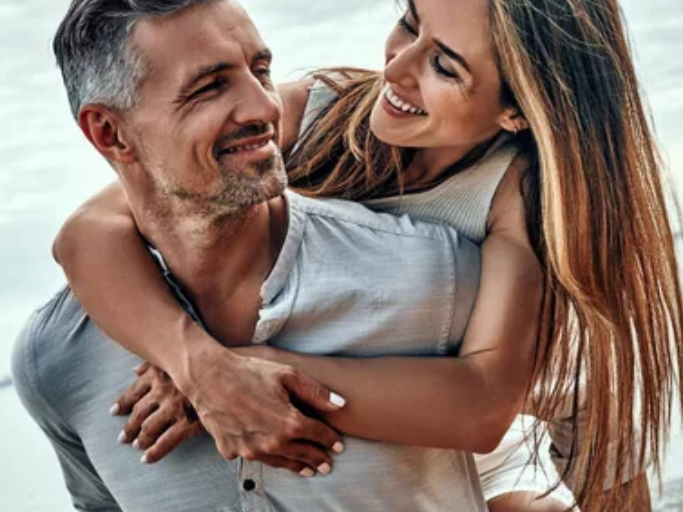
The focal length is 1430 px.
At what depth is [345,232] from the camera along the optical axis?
265 cm

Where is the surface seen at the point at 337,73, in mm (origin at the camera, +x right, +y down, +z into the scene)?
(-9, -451, 3502)

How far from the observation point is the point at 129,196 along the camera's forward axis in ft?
8.82

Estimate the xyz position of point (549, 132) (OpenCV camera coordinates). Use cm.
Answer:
(42, -25, 287)

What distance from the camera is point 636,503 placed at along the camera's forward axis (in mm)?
3096

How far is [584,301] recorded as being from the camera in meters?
2.66

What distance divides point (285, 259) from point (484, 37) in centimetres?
83

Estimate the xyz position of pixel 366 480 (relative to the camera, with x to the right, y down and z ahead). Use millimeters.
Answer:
(44, 385, 2451)

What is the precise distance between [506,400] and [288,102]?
104cm

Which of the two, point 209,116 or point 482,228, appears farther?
point 482,228

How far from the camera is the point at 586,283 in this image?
2672 mm

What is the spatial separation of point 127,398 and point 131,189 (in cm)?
39

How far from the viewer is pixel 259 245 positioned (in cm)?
261

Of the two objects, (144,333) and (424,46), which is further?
(424,46)

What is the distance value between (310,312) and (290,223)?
0.18 metres

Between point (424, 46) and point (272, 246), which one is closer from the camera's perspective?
point (272, 246)

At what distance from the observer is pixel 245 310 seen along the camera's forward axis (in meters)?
2.60

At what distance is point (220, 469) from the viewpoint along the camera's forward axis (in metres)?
2.50

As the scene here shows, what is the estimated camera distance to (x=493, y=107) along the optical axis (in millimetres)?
3088

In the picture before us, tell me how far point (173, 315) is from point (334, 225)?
35 cm

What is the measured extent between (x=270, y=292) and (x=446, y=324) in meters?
0.33
